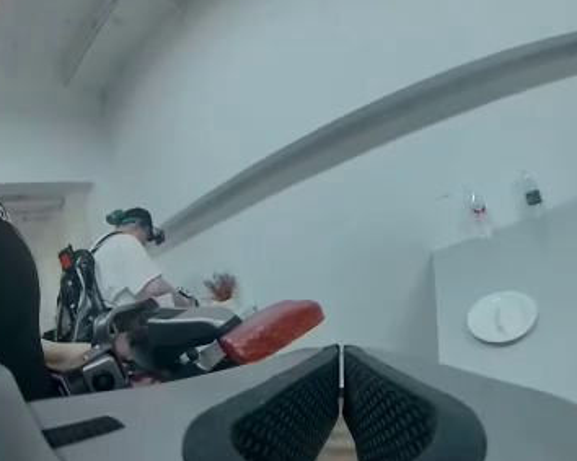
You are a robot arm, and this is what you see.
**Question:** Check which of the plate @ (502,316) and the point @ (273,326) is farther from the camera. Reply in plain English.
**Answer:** The plate is more distant.

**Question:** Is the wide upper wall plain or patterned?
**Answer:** Plain

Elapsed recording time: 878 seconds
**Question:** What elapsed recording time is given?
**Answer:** The elapsed recording time is 878 seconds.

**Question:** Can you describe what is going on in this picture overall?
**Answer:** A camera looks past a pair of dark gripper fingers into a pale, white-walled room. On the left, a person in a white shirt wears headgear and a backpack-like rig, near a device with a red part and another person in dark clothing. On the right, a white plate and two clear bottles sit on a light surface.

